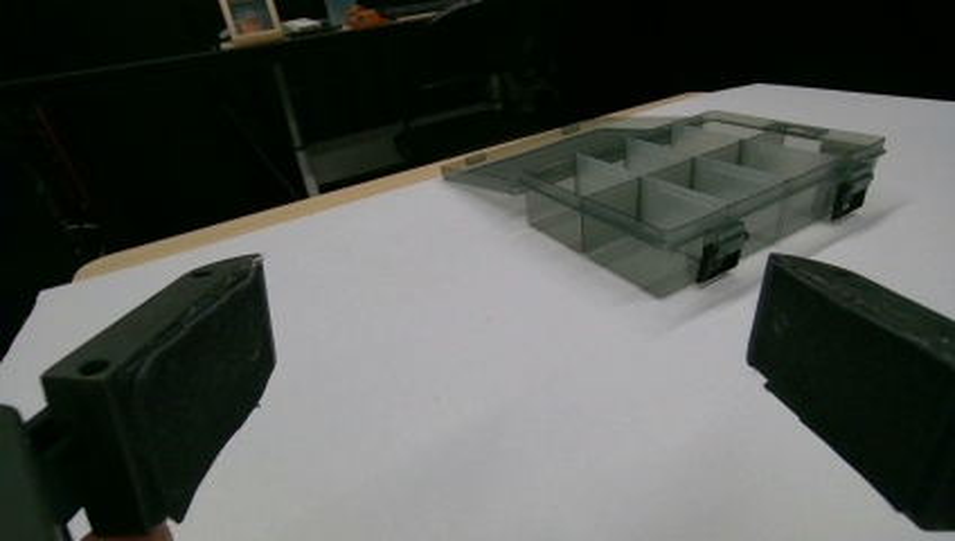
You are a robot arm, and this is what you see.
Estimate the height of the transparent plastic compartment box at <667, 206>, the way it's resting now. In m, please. 0.042
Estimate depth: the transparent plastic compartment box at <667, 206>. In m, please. 0.294
